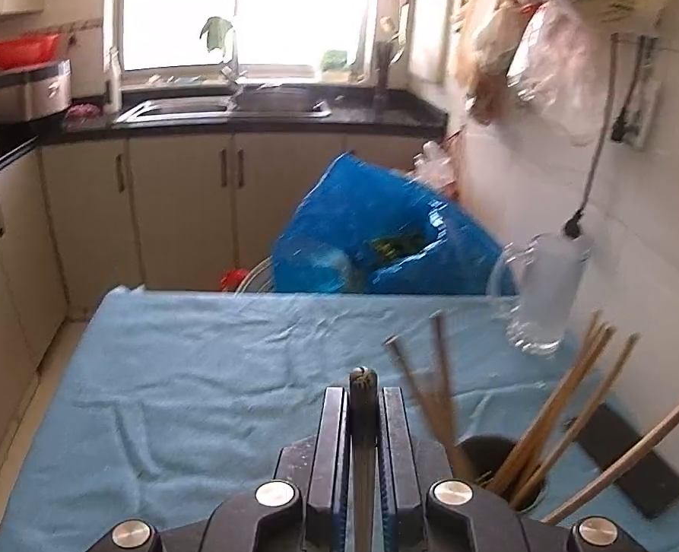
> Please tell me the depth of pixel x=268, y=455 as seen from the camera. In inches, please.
17.3 inches.
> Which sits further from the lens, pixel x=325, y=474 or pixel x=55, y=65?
Looks like pixel x=55, y=65.
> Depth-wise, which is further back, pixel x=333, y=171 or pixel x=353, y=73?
Pixel x=353, y=73, it's more distant.
